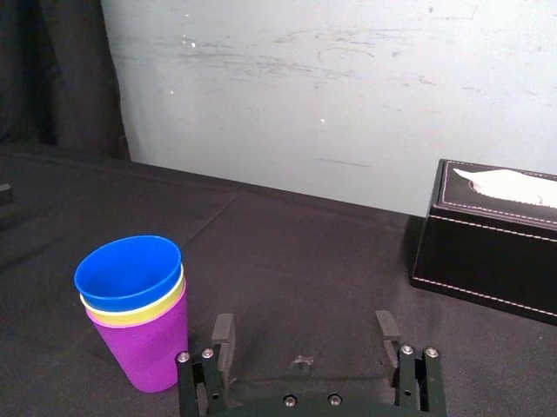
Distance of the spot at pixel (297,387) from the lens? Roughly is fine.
around 10 in
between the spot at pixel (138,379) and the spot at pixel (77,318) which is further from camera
the spot at pixel (77,318)
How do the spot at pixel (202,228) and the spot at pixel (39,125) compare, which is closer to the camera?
the spot at pixel (202,228)
